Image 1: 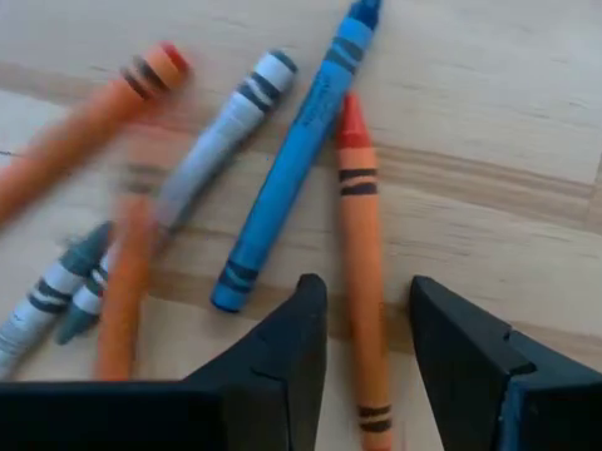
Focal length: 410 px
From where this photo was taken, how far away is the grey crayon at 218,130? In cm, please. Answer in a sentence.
The camera sees the grey crayon at 218,130 at a depth of 9.9 centimetres.
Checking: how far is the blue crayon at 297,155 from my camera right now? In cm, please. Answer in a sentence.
From the lens, the blue crayon at 297,155 is about 9.5 centimetres away.
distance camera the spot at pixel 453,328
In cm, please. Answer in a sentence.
From the viewpoint of this photo, the spot at pixel 453,328 is 7.5 centimetres away.
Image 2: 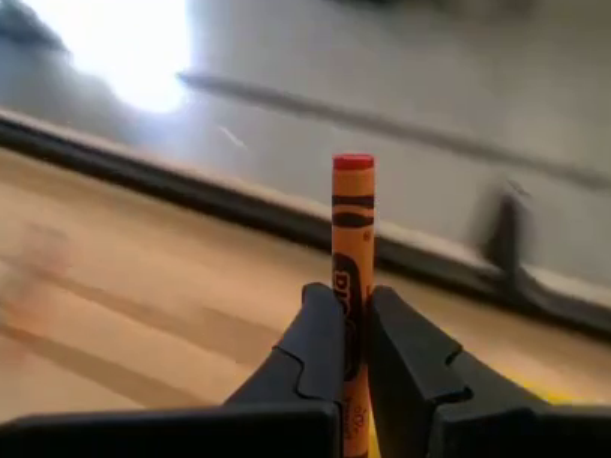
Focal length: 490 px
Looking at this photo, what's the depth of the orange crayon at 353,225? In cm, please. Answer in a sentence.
Seen from the camera, the orange crayon at 353,225 lies at a depth of 9.7 centimetres.
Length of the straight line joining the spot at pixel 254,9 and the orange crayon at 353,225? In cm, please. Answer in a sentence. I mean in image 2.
The distance separating the spot at pixel 254,9 and the orange crayon at 353,225 is roughly 278.5 centimetres.
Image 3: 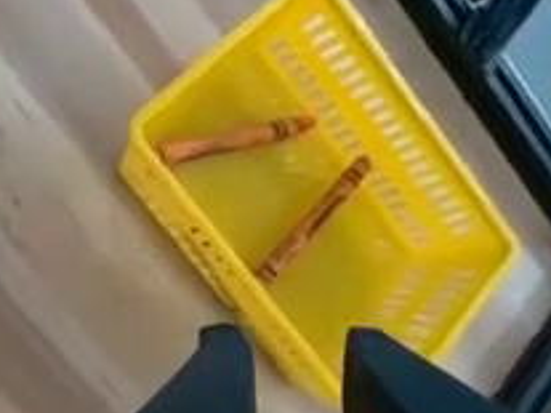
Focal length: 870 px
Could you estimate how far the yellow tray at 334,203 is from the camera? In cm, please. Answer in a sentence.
The depth at the yellow tray at 334,203 is 38.4 centimetres.
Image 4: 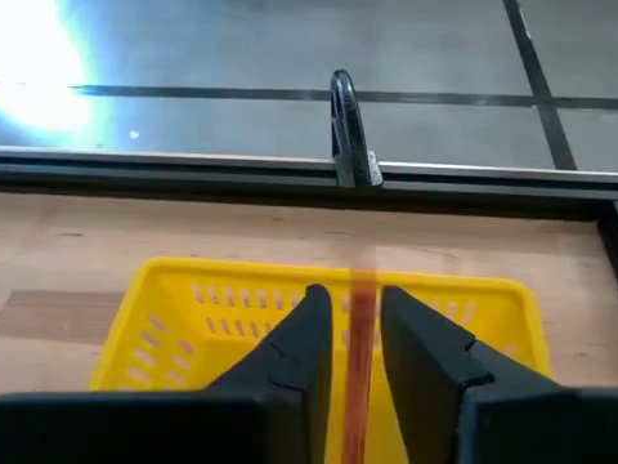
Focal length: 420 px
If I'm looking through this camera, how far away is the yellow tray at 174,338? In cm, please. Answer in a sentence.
Seen from the camera, the yellow tray at 174,338 lies at a depth of 18.2 centimetres.
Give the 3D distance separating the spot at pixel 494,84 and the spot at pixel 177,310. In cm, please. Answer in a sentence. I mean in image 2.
From the spot at pixel 494,84 to the spot at pixel 177,310 it is 211.2 centimetres.
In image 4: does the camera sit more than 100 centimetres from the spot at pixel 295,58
Yes.
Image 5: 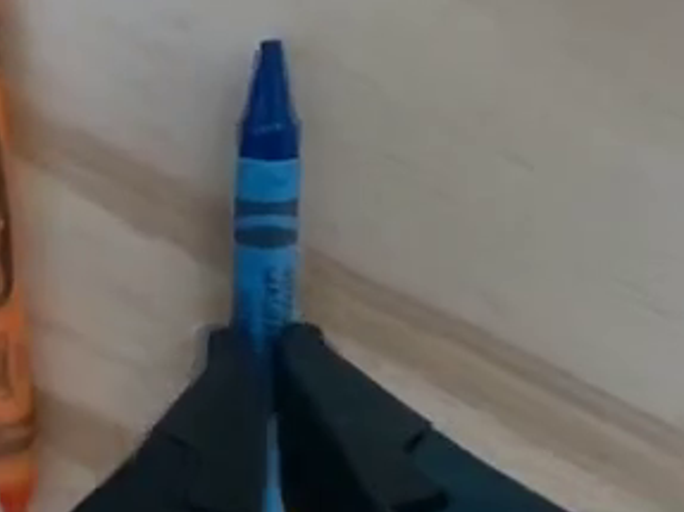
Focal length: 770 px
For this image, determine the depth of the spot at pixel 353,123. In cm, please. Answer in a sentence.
The distance from the camera to the spot at pixel 353,123 is 10.1 centimetres.
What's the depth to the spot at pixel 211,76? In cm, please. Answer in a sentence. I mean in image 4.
The estimated depth of the spot at pixel 211,76 from the camera is 192.6 centimetres.
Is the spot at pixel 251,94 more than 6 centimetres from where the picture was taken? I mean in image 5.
Yes.
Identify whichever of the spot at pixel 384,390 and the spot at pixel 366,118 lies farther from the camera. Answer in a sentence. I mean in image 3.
Depth comparison of the spot at pixel 384,390 and the spot at pixel 366,118: the farther is the spot at pixel 366,118.
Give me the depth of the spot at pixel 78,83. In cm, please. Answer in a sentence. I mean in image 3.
The camera sees the spot at pixel 78,83 at a depth of 34.7 centimetres.
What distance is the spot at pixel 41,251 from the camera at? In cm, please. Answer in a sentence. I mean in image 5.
Seen from the camera, the spot at pixel 41,251 lies at a depth of 10.9 centimetres.
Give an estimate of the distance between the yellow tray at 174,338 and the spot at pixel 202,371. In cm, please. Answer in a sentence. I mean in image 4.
A string stretched from the yellow tray at 174,338 to the spot at pixel 202,371 would measure 2.5 centimetres.
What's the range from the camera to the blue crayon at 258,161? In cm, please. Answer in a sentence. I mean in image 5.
The depth of the blue crayon at 258,161 is 9.8 centimetres.
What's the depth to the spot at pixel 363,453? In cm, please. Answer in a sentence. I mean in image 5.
The spot at pixel 363,453 has a depth from the camera of 7.2 centimetres.
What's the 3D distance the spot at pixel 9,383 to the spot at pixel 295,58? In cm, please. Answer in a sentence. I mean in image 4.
The distance separating the spot at pixel 9,383 and the spot at pixel 295,58 is roughly 198.2 centimetres.
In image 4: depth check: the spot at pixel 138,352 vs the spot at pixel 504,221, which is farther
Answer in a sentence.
Given the spot at pixel 138,352 and the spot at pixel 504,221, the farther one from the lens is the spot at pixel 504,221.
